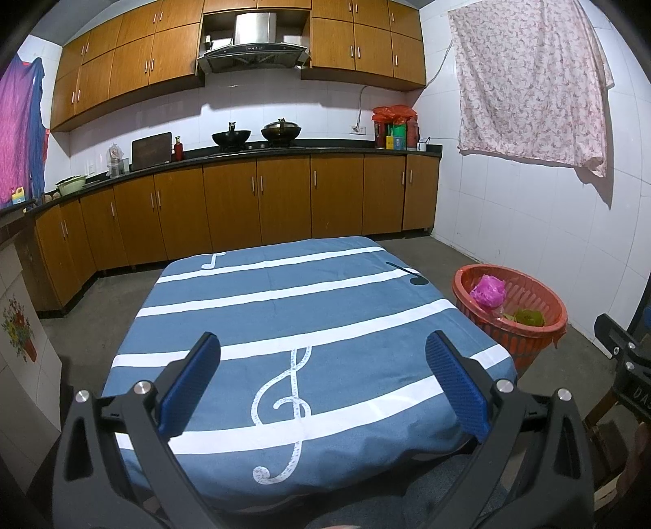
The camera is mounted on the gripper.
**Question:** Let me know the depth of the surface at column 282, row 458. Use cm.
**Answer:** Close to 17.0 cm.

**Question:** What's the depth of the surface at column 342, row 295 in this frame? Use cm.
**Answer:** 42.0 cm from the camera.

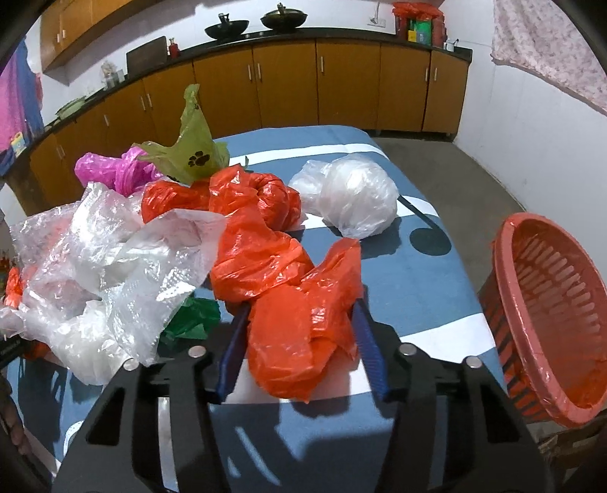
**Question:** Let me know the depth of the surface at column 186, row 284. Use cm.
**Answer:** Close to 8.9 cm.

**Question:** What's the depth of the surface at column 363, row 259 in this frame? Use cm.
**Answer:** 16.4 cm from the camera.

